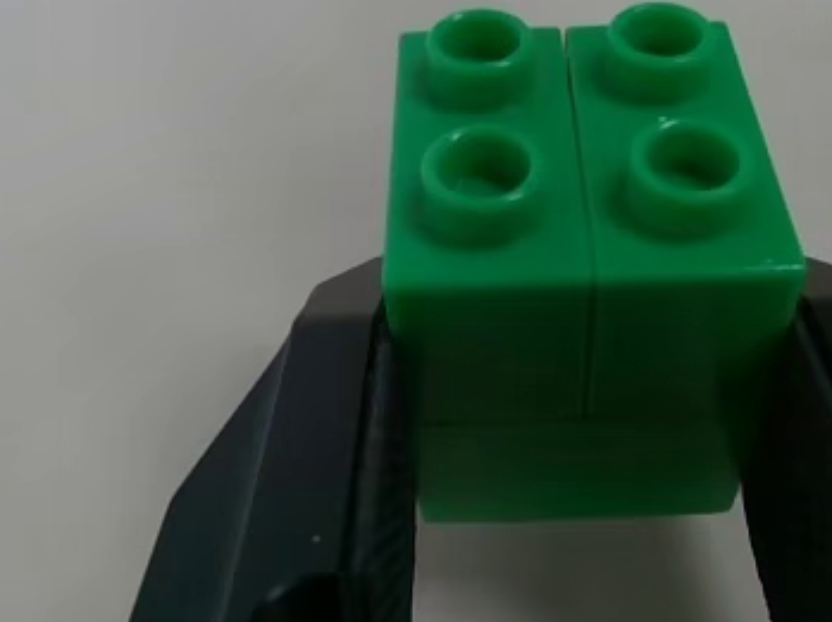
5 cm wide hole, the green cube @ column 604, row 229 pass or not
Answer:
yes
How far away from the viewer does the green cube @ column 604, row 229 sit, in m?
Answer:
0.076 m
